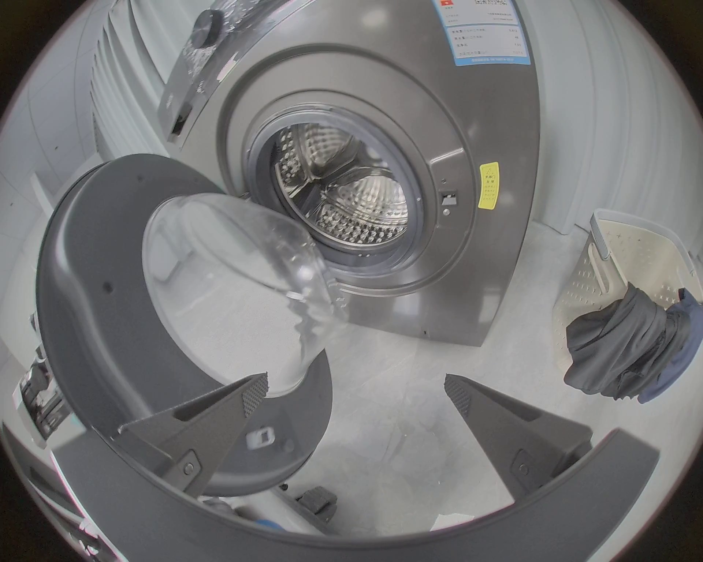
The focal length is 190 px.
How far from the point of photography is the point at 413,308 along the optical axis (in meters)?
0.409

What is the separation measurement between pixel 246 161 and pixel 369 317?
0.470m

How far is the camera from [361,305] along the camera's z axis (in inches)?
19.70

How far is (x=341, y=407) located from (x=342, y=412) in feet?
0.058

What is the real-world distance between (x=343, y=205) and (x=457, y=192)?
1.407 feet

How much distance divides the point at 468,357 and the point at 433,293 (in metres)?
0.294

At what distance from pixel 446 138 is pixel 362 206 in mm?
407

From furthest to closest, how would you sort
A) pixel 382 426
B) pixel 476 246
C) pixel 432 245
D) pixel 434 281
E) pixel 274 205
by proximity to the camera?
1. pixel 382 426
2. pixel 274 205
3. pixel 434 281
4. pixel 432 245
5. pixel 476 246

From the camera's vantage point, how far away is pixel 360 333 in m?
0.659

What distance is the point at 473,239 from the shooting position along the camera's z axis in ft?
0.719

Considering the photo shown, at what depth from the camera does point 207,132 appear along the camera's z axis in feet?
0.735

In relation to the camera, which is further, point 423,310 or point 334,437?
point 334,437

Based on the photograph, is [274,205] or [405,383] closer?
[274,205]

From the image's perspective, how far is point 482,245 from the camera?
0.219 meters

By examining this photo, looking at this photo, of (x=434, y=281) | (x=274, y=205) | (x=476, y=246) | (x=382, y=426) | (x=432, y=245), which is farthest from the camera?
(x=382, y=426)

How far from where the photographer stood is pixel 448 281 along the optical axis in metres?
0.297

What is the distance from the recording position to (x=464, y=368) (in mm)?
454

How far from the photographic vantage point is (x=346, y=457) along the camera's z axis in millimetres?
409

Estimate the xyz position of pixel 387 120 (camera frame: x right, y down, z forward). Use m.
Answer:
(0.036, -0.161, 0.154)

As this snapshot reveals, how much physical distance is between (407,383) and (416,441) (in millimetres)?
158

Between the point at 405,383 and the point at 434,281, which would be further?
the point at 405,383

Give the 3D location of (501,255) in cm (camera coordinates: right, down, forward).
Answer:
(20.1, -3.4, 21.6)

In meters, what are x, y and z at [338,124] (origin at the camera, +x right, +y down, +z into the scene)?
(-0.015, -0.172, 0.173)
